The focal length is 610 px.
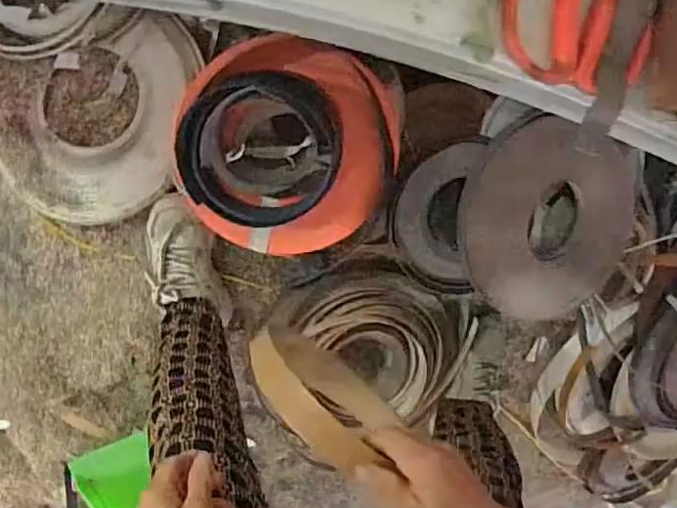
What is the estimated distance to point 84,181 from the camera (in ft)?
2.565

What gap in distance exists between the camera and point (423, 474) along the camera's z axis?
37.6cm

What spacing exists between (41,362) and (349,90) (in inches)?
25.25

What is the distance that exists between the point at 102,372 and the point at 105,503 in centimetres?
23.7

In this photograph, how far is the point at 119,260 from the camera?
88.8 cm

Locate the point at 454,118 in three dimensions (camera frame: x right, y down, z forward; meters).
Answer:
(0.158, -0.190, 0.814)

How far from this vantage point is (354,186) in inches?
31.59

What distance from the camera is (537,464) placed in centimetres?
115.3

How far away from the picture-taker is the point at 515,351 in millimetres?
1072

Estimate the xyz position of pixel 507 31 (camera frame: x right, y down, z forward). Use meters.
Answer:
(0.095, -0.132, 0.325)

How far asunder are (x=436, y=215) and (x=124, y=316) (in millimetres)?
502

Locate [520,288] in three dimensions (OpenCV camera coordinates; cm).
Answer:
(27.7, 5.0, 89.2)

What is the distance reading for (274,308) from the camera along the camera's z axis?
3.092 ft

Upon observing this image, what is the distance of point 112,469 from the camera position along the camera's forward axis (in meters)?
0.935

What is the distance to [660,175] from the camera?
94.9 centimetres

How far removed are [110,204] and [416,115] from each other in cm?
43.6
